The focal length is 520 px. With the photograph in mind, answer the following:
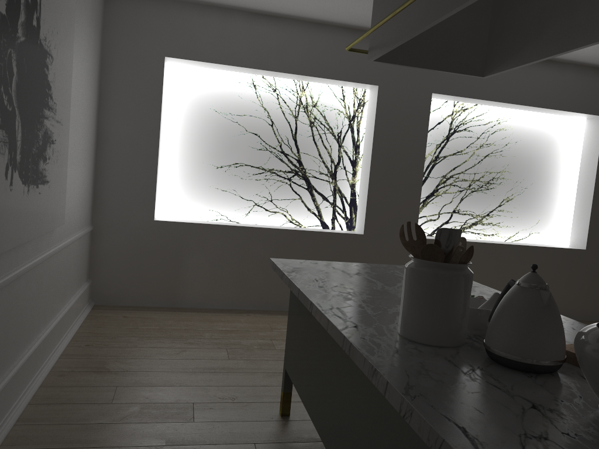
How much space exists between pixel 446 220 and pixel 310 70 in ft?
6.56

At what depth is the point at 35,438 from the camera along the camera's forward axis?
2.04 meters

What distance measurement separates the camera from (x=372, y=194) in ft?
14.6

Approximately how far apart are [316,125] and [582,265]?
2875 mm

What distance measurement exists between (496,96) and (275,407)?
3.44 m

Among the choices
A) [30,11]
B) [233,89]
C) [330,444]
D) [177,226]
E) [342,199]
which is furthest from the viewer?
[342,199]

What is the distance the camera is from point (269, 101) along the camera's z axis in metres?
4.57

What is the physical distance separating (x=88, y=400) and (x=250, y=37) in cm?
290

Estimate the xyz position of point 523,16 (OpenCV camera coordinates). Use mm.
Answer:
(641, -598, 1487)

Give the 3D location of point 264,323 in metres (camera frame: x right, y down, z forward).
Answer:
(-0.27, 0.75, 3.92)

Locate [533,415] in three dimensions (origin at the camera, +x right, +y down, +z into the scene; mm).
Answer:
(418, 340, 925)

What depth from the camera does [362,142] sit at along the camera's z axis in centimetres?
480

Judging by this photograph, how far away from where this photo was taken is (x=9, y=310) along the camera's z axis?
2.14 meters

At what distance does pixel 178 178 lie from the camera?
176 inches

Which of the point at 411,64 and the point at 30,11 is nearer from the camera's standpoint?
the point at 411,64

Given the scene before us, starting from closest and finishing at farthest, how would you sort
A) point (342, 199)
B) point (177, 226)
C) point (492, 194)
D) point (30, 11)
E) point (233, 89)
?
1. point (30, 11)
2. point (177, 226)
3. point (233, 89)
4. point (342, 199)
5. point (492, 194)

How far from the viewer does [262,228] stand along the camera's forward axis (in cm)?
426

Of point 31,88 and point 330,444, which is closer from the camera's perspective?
point 330,444

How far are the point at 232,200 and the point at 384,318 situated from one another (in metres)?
3.23

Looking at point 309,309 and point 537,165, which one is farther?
point 537,165

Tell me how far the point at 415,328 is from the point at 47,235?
2088 mm

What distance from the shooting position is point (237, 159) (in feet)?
15.0

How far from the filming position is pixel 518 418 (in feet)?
2.97
